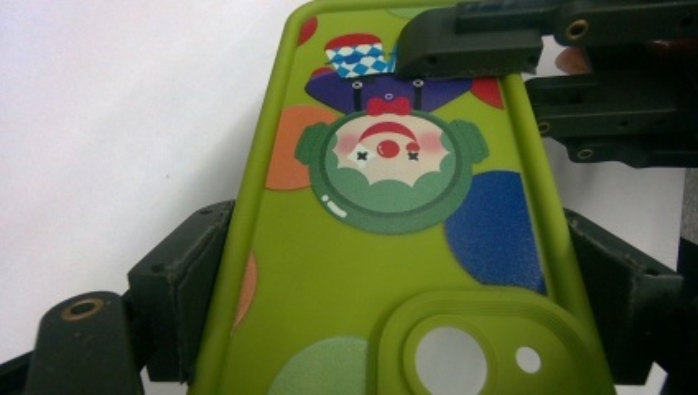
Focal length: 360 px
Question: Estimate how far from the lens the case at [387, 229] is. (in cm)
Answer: 7.4cm

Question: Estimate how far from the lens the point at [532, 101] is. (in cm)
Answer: 12.5cm

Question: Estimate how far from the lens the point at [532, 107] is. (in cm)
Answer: 12.0cm

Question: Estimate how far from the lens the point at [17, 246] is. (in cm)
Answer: 16.2cm

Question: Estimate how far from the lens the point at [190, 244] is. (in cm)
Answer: 6.8cm

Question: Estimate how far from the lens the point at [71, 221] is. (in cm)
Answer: 16.8cm

